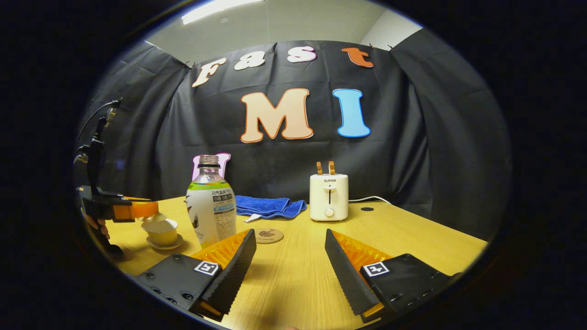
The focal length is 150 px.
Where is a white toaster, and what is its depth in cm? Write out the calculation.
Position in the image: (329, 186)
Edges: (309, 197), (348, 197)
Span in the image = 348 − 309 = 39 px
Actual span ≈ 12.8 cm
Depth = focal length × actual span ÷ span in the image = 150 × 12.8 ÷ 39 = 49.2 cm
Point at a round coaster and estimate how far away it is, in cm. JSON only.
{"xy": [268, 235], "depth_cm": 36.0}
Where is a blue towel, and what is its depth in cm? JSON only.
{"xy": [274, 207], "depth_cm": 61.4}
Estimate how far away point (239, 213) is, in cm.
52.9
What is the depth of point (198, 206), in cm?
13.3
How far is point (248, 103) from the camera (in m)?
0.810
